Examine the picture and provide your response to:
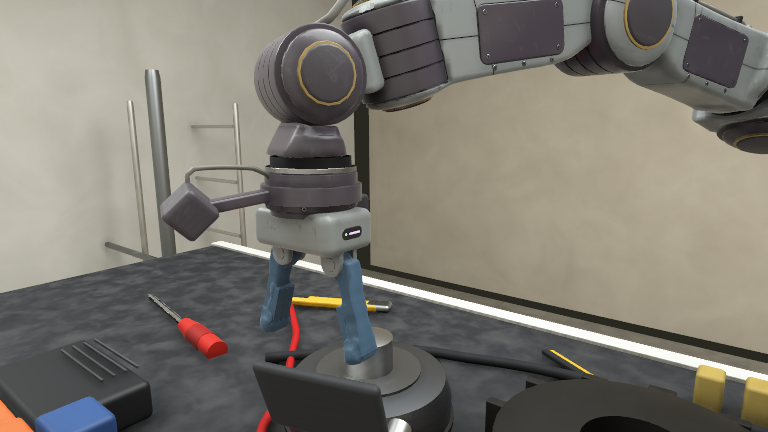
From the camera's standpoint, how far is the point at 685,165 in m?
2.63

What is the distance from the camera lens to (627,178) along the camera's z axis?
2.82 metres

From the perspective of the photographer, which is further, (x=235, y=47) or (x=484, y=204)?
(x=484, y=204)

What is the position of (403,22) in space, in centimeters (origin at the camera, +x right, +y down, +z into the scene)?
(1.3, -12.7, 31.3)

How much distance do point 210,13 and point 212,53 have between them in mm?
225

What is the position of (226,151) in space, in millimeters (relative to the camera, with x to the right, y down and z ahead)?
(-984, -403, 2986)

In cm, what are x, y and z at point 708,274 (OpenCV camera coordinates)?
(179.3, 32.3, 264.3)

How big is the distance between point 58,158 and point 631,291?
10.494 feet

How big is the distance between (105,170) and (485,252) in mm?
2444

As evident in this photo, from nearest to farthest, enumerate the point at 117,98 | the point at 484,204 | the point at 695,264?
the point at 117,98 < the point at 695,264 < the point at 484,204

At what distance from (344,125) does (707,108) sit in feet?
11.22

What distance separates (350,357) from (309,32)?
8.15 inches

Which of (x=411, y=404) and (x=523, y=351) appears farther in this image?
(x=523, y=351)

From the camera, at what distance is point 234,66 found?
2.96 meters

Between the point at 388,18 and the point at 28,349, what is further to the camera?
the point at 28,349

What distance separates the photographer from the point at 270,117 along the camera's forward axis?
322.2 cm

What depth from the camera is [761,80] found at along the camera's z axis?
456 mm

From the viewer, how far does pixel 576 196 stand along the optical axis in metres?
3.02

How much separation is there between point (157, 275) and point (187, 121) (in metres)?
1.84

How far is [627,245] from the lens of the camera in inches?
113.22

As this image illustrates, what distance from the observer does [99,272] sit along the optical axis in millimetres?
1186

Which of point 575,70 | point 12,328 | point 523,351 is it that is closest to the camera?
point 575,70

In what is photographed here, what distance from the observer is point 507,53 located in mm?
357
